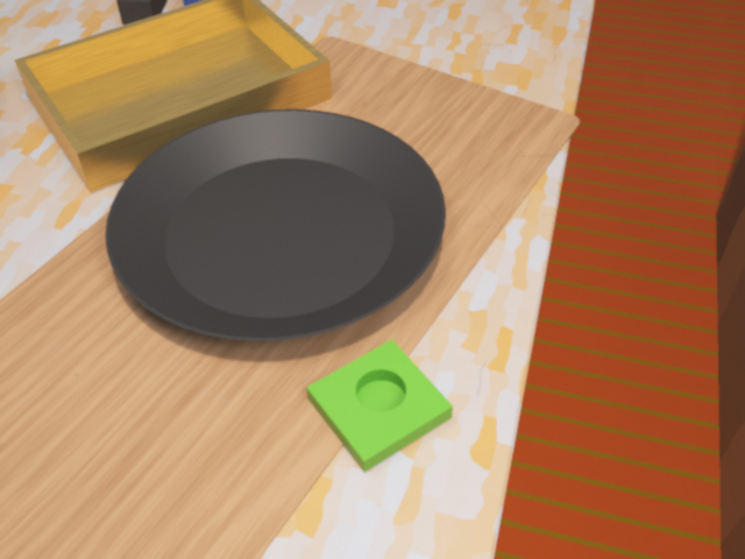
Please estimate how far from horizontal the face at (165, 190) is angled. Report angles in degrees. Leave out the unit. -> 32
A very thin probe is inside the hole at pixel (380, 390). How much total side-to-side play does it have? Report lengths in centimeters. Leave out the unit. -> 3.0
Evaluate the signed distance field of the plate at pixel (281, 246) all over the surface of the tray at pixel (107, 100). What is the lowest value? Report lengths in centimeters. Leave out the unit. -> 0.4
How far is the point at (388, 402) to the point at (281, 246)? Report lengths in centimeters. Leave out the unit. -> 14.9
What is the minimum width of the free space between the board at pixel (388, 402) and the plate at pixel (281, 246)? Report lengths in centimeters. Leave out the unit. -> 1.9
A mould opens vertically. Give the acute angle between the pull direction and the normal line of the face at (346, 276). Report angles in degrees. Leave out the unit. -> 0
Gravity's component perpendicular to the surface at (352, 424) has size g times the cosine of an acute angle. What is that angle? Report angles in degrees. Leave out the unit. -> 0
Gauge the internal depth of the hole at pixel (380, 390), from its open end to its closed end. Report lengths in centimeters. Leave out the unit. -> 1.1
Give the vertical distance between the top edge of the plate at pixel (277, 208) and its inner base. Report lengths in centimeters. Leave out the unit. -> 2.1
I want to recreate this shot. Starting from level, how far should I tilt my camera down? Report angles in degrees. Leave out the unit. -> 47
